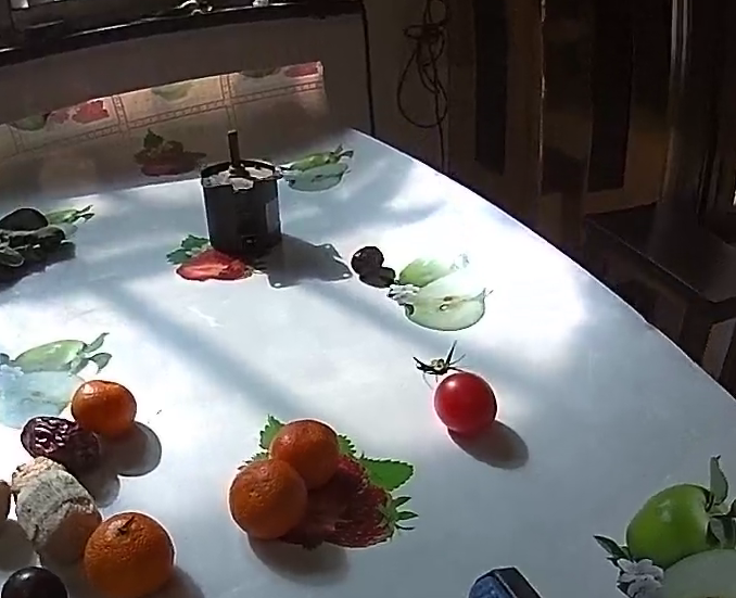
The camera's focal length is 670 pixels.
The spot at (79, 596) is at a depth of 0.232 m.
The real-world distance between the spot at (386, 32) and the spot at (267, 525) is approximately 1.421 m.
The spot at (386, 32) is at a depth of 1.479 m.
The distance between the lens and the spot at (664, 316) is 1.369 m.
The direct distance between the spot at (514, 256) and the spot at (664, 316) works out to 1.101 m.
